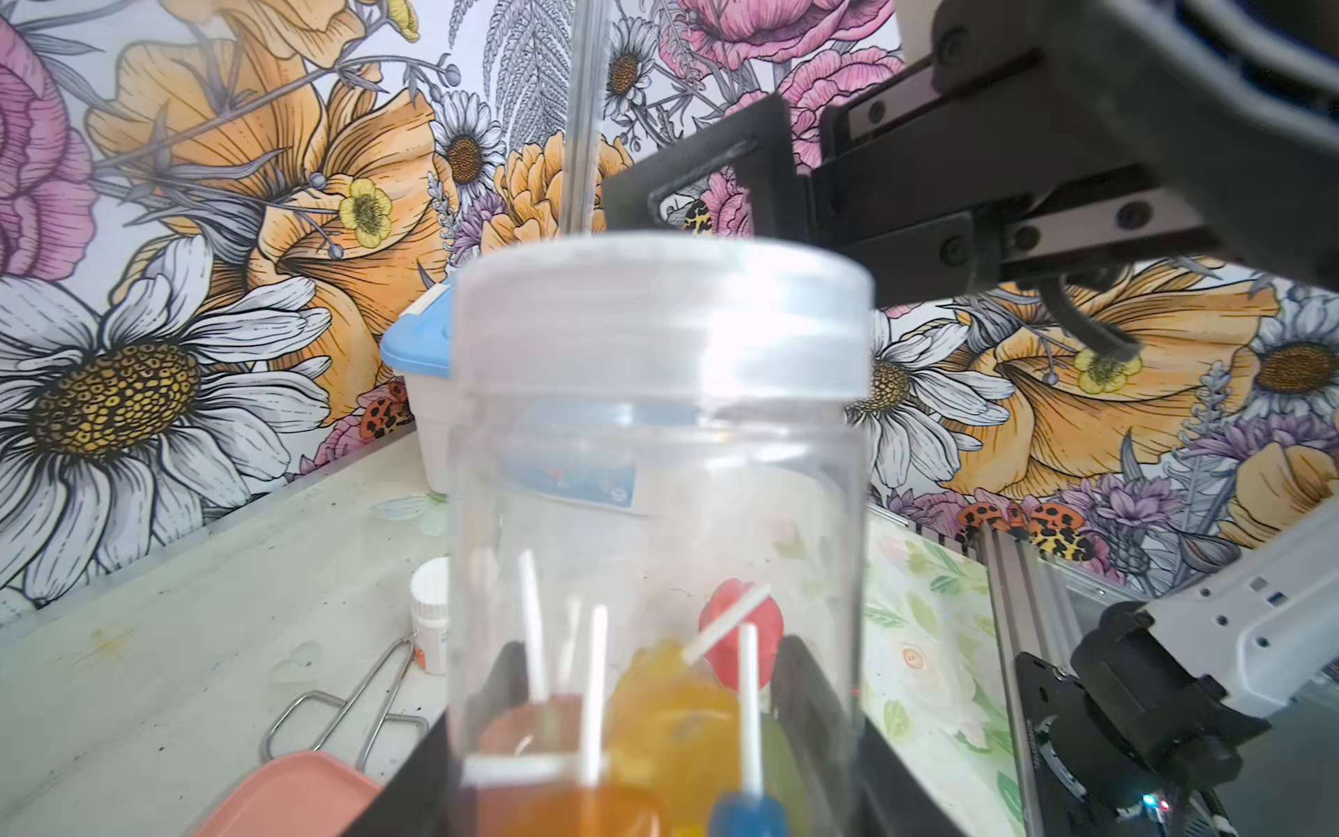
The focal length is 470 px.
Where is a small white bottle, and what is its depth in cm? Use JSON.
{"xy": [429, 620], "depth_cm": 35.1}
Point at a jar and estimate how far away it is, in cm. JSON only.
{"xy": [685, 501], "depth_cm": 5.7}
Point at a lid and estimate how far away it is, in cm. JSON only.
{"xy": [415, 341], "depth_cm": 43.9}
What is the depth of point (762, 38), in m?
0.599
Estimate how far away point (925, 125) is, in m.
0.121
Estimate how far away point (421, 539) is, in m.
0.490
